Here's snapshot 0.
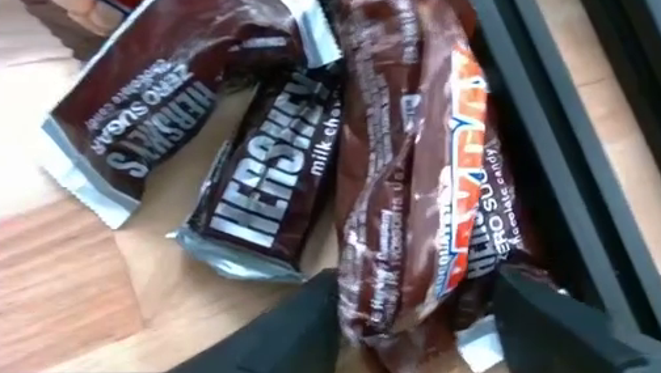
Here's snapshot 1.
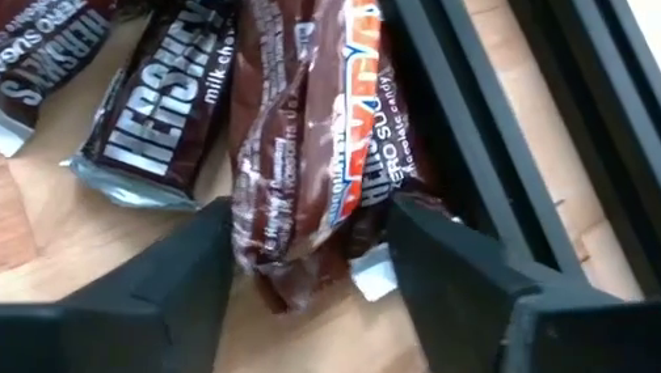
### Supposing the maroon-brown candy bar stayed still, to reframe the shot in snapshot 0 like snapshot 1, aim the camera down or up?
down

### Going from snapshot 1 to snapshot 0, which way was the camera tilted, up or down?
up

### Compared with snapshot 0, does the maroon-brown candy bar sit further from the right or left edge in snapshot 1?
right

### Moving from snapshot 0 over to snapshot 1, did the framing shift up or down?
down

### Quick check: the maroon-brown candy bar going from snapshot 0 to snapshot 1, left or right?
left

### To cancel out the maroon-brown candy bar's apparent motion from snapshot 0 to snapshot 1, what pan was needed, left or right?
left

